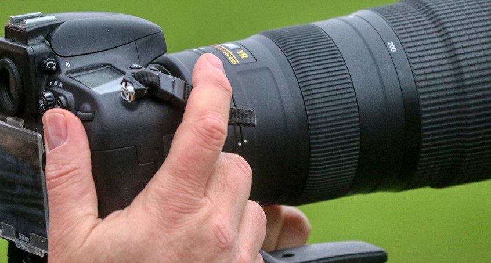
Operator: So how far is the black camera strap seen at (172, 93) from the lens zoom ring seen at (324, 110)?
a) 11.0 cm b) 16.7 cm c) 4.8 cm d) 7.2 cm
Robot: a) 11.0 cm
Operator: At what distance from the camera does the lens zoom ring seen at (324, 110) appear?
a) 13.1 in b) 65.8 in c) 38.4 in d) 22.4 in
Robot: d) 22.4 in
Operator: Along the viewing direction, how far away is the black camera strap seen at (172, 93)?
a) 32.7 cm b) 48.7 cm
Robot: b) 48.7 cm
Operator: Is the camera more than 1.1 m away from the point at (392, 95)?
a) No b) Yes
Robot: a) No
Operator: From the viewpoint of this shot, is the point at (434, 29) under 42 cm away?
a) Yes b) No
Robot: b) No
